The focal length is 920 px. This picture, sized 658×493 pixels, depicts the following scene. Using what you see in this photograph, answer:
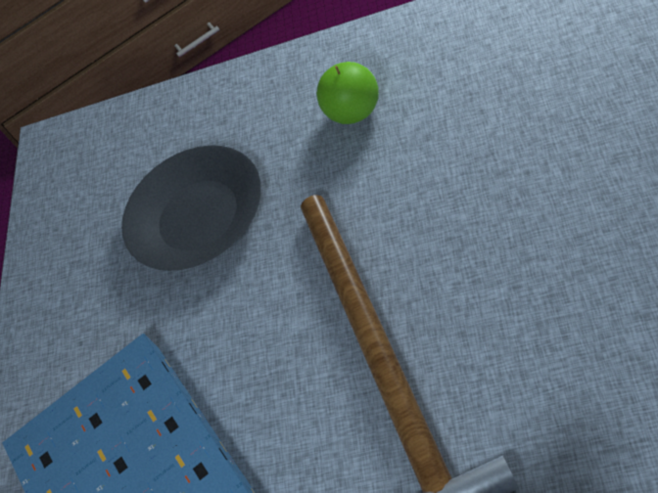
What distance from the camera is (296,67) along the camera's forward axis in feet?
3.381

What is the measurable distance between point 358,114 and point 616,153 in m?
0.252

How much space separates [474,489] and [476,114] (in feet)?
1.275

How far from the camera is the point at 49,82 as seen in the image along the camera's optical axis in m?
1.867

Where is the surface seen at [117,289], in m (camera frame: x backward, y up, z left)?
(-0.935, -0.044, 0.217)

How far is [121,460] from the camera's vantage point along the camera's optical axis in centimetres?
78.5

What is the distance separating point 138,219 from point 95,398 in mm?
211

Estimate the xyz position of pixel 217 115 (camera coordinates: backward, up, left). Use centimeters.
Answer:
(-102.7, 14.7, 12.5)

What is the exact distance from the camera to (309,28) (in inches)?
78.24

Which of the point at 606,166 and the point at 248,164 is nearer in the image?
the point at 606,166

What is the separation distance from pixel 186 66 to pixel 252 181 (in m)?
1.153

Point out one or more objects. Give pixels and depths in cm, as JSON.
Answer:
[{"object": "plate", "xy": [191, 207], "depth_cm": 95.8}]

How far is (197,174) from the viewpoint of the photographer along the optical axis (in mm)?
976

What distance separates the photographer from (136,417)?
0.804 m

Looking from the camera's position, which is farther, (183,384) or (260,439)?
(183,384)

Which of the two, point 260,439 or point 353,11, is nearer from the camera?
point 260,439

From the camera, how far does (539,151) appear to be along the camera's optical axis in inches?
34.11

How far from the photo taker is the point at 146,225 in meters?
0.956
